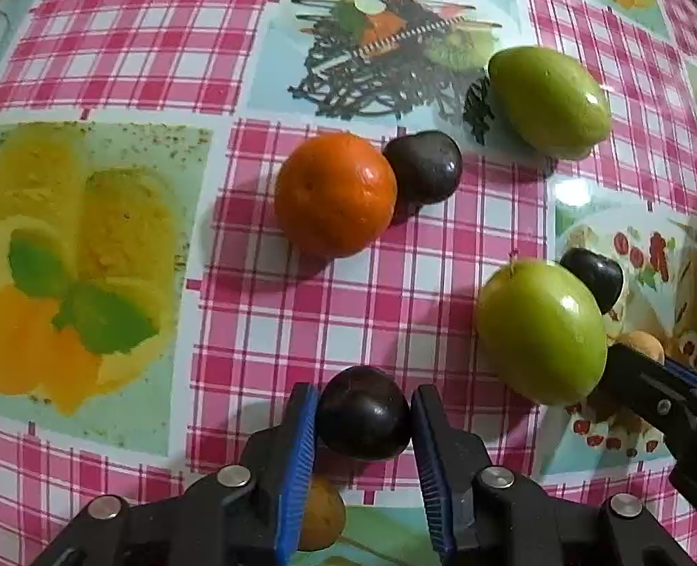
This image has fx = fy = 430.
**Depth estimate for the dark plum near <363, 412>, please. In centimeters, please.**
Approximately 11.1 centimeters.

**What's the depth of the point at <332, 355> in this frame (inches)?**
That's 5.5 inches.

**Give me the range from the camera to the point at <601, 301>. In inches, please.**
5.4 inches from the camera.

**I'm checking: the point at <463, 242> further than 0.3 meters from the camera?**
no

